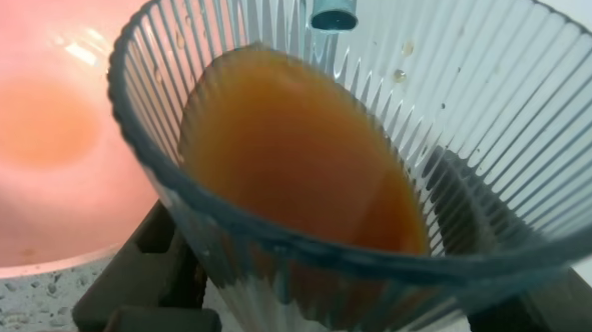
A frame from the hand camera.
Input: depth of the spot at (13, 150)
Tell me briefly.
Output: Roughly 6.0 inches from the viewpoint.
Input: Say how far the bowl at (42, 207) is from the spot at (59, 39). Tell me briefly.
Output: roughly 3.3 inches
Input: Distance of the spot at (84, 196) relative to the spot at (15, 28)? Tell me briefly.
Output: My estimate is 3.3 inches.
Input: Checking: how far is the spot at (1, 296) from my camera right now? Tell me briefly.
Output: Somewhere near 5.5 inches.
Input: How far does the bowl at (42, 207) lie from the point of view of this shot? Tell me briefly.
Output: Around 5.6 inches.
